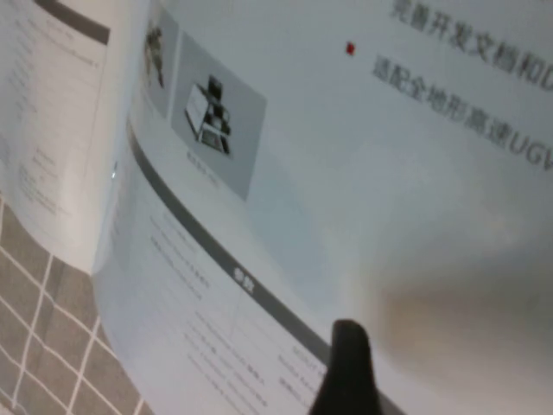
- What distance is the surface at <435, 379> from the camera at? Give it in metres.
- 0.132 m.
- The surface at <111, 150> or the surface at <355, 346>: which one is nearer the camera?
- The surface at <355, 346>.
- For this photo, is the surface at <280, 91> or the surface at <85, 182> closer to the camera?
- The surface at <280, 91>.
